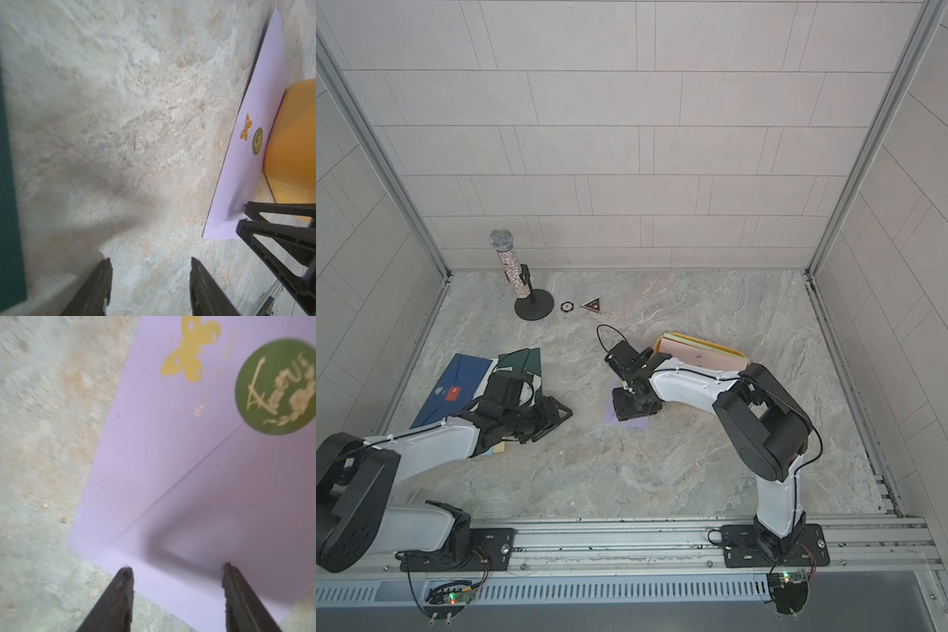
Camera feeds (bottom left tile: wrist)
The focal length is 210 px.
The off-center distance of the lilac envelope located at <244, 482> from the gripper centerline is 3 cm to the right.
